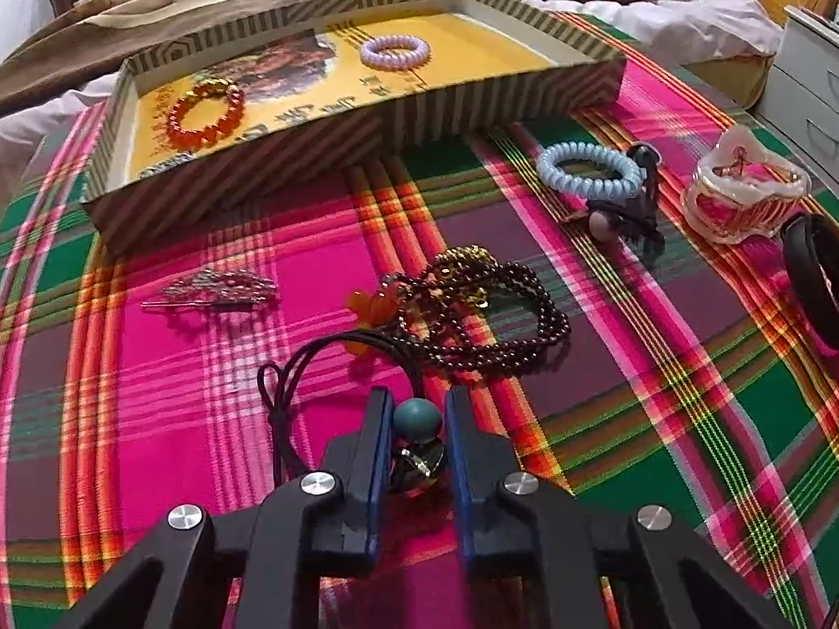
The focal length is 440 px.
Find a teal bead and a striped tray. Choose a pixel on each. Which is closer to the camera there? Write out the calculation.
Teal bead: pixel (417, 417), depth ≈ 10.4 cm
Striped tray: pixel (144, 213), depth ≈ 16.8 cm
Comparison: 10.4 < 16.8
Closer: teal bead
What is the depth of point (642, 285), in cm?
16.3
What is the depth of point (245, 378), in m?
0.139
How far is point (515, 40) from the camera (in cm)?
32.6
